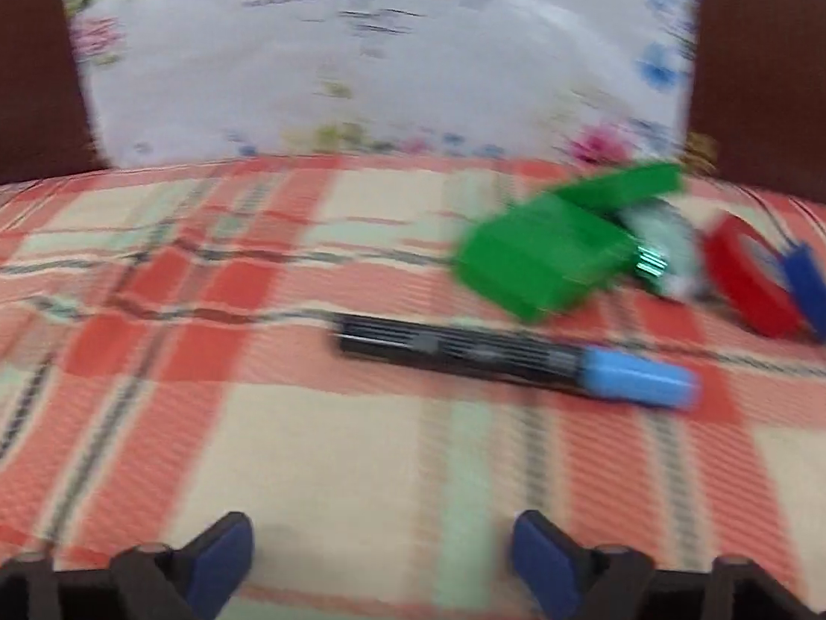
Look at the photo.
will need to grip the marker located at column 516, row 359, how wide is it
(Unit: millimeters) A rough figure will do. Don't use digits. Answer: seventeen millimetres
